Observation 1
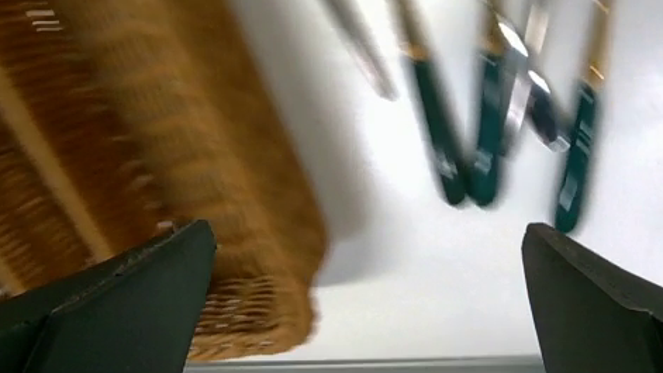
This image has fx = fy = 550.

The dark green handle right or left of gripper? Right.
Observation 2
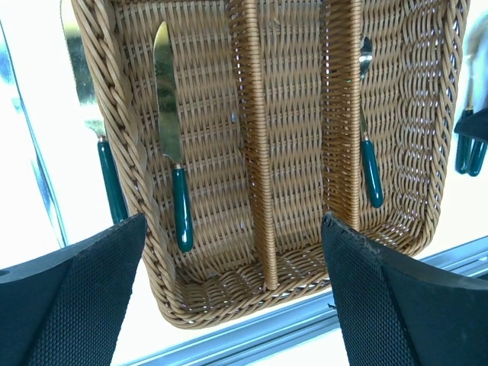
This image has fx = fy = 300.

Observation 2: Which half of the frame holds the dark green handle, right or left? Right.
